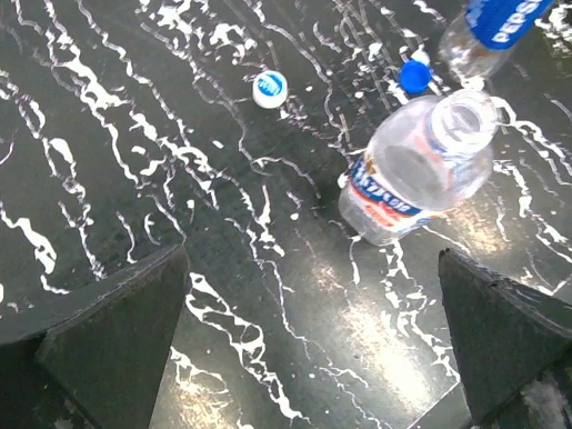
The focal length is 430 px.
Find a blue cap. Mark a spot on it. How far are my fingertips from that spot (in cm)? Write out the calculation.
Where the fingertips would meet: at (310, 256), depth ≈ 14.9 cm
Blue cap: at (414, 76), depth ≈ 42.9 cm
Ahead = object depth - fingertip depth = 42.9 - 14.9 = 28.0 cm
Right of the fingertips ≈ 10.0 cm
Down from the fingertips ≈ -14.2 cm
Distance = √(ahead² + right² + down²) = √(28.0² + 10.0² + (-14.2)²) = 32.9 cm
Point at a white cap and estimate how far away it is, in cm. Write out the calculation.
Pixel: (271, 83)
Edge pixels: (269, 71), (269, 108)
Size in pixels = 108 - 71 = 37 px
True size ≈ 3.3 cm
Depth = focal length × true size / size in pixels = 430 × 3.3 / 37 = 38.4 cm
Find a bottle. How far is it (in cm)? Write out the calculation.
Pixel: (427, 159)
Edge pixels: (391, 115), (448, 209)
Size in pixels = √((448 - 391)² + (209 - 115)²) = 110 px
True size ≈ 6.3 cm
Depth = focal length × true size / size in pixels = 430 × 6.3 / 110 = 24.6 cm
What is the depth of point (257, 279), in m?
0.366
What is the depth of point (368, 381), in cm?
35.6
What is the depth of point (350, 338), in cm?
36.3
